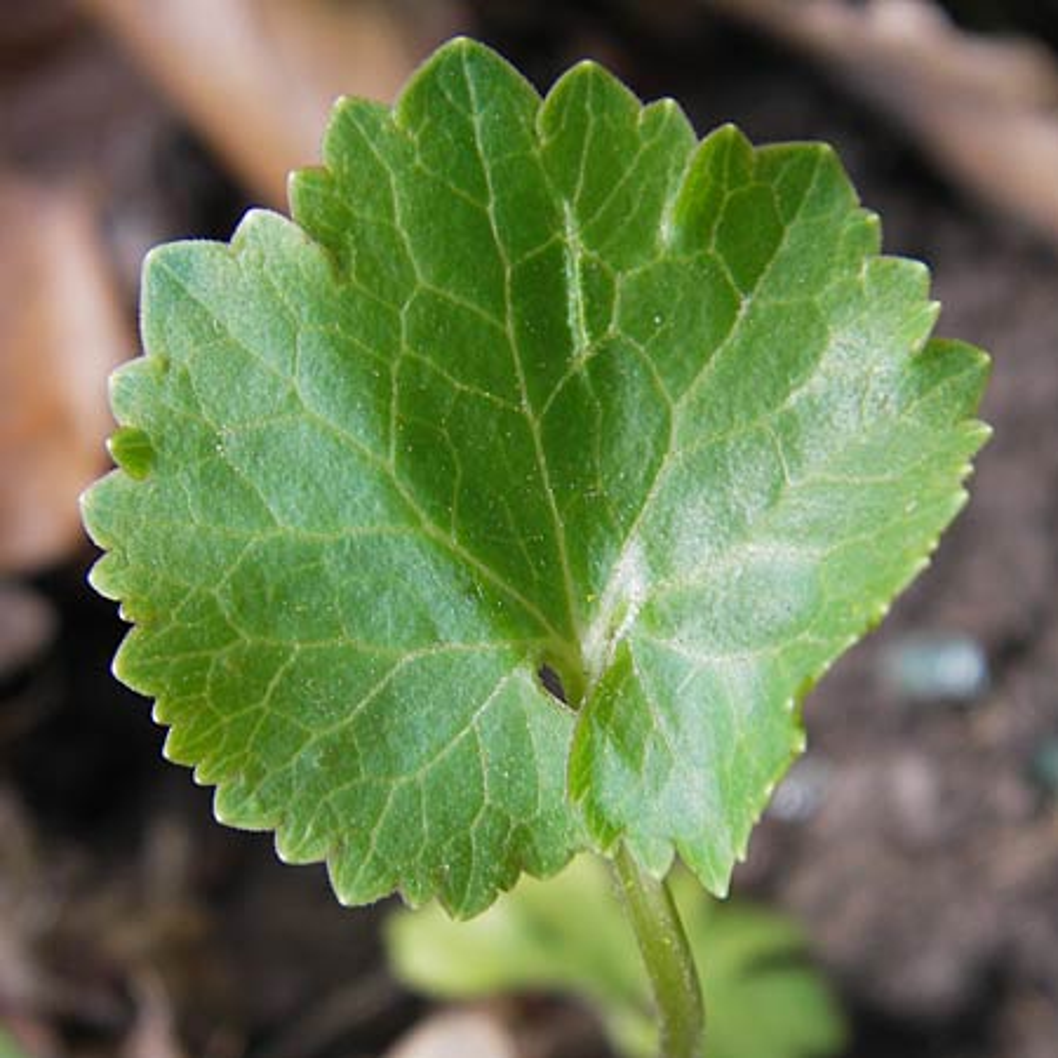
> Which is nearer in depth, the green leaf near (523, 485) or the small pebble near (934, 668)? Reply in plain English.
The green leaf, it seems.
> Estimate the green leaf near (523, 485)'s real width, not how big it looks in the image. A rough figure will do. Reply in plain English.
Close to 4 centimetres.
